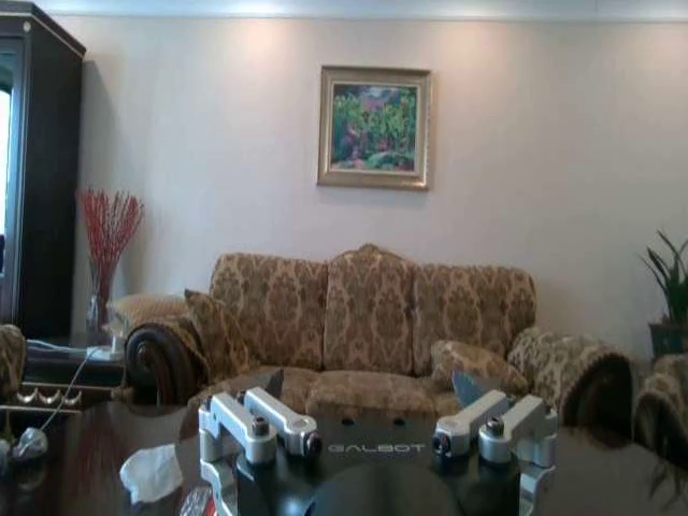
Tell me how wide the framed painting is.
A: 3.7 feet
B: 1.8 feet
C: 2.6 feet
C
